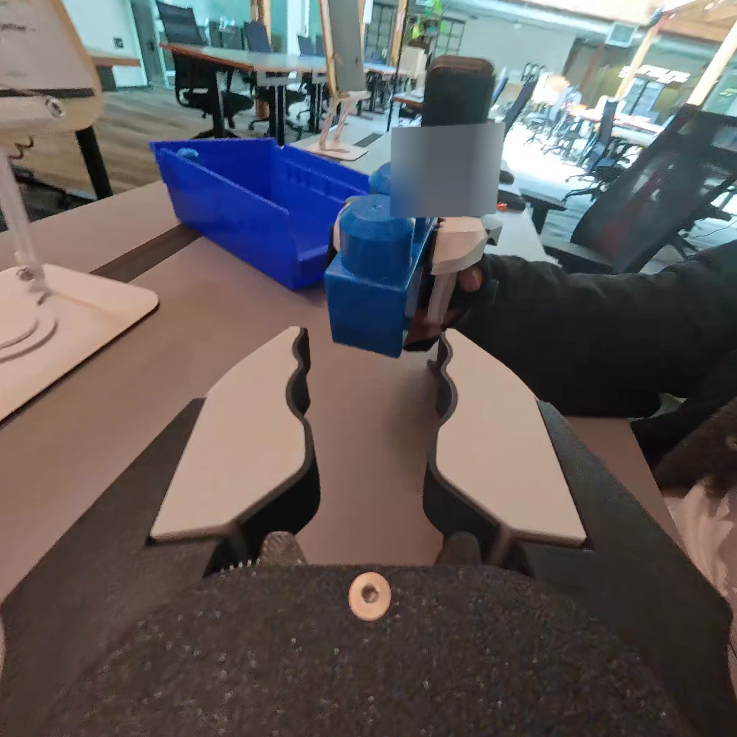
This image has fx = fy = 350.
Can you measure the blue bin near (249, 203) to the spot at pixel (247, 564), in cm?

40.7 centimeters

Estimate, in the real 3D scene, the distance from the spot at pixel (183, 336) to the spot at pixel (668, 190). Answer in cm.

122.6 centimeters

In this photo, does the spot at pixel (183, 336) lie less than 90 centimeters from the point the shot was taken from?

yes

which one closer to camera, the spot at pixel (654, 169) or the spot at pixel (704, 388)?

the spot at pixel (704, 388)

Okay, how far behind the spot at pixel (247, 564) does the spot at pixel (586, 200) sit, in cm?

384.2 centimeters

What depth would a depth sensor at the camera report for the blue bin near (249, 203), in cm?

38.9 centimeters

How much farther off is the spot at pixel (668, 190) than the spot at pixel (18, 399), in cm?

63.9 centimeters

How far is it from the spot at pixel (18, 399) over to the spot at pixel (586, 200), in cm?

500.9 centimeters

